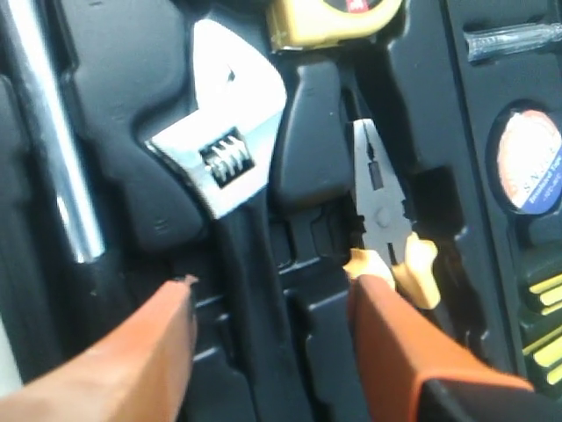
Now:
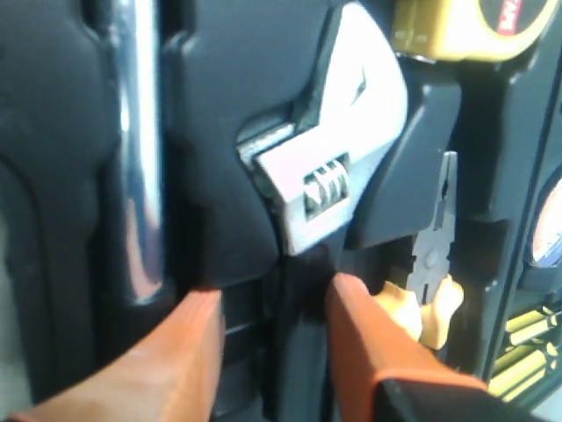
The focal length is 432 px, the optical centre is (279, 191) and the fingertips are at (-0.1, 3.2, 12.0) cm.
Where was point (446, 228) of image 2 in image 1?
[389, 187]
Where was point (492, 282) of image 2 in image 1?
[461, 230]
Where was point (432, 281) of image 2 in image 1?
[396, 240]
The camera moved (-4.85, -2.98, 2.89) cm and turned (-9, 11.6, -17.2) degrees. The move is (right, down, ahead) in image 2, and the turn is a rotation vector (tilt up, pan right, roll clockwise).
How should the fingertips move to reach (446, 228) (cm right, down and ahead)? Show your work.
In image 1: (389, 187)
Lens distortion: small
Corrected for the turn = (389, 187) rotated by (9, -11.6, 17.2) degrees = (307, 140)
Disparity in x = 307 - 446 = -139 px
Pixels from centre = 307 - 279 = 28 px
Depth = (focal length * move right - pixels from centre * move ahead) / disparity = (432 * (-4.85) - 28 * 2.89) / (-139) = (-2095.2 - 80.92) / (-139) = -2176.12 / (-139) = 15.7 cm
Right of the camera = (x - centre x) * depth / focal length = (446 - 279) * 15.7 / 432 = 6.1 cm
Down from the camera = (y - centre y) * depth / focal length = (228 - 191) * 15.7 / 432 = 1.3 cm
From the fingertips = (right, down, depth) - fingertips = (6.1, 1.3, 15.7) - (-0.1, 3.2, 12.0) = (6.2, -1.9, 3.7) cm
If I closed now, would that point be between the fingertips? no
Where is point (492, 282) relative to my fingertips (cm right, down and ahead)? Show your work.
In image 1: (461, 230)
Lens distortion: small
Corrected for the turn = (461, 230) rotated by (9, -11.6, 17.2) degrees = (357, 199)
Disparity in x = 357 - 492 = -135 px
Pixels from centre = 357 - 279 = 78 px
Depth = (focal length * move right - pixels from centre * move ahead) / disparity = (432 * (-4.85) - 78 * 2.89) / (-135) = (-2095.2 - 225.42) / (-135) = -2320.62 / (-135) = 17.2 cm
Right of the camera = (x - centre x) * depth / focal length = (492 - 279) * 17.2 / 432 = 8.5 cm
Down from the camera = (y - centre y) * depth / focal length = (282 - 191) * 17.2 / 432 = 3.6 cm
From the fingertips = (right, down, depth) - fingertips = (8.5, 3.6, 17.2) - (-0.1, 3.2, 12.0) = (8.6, 0.4, 5.2) cm
If I closed now, would that point be between the fingertips? no
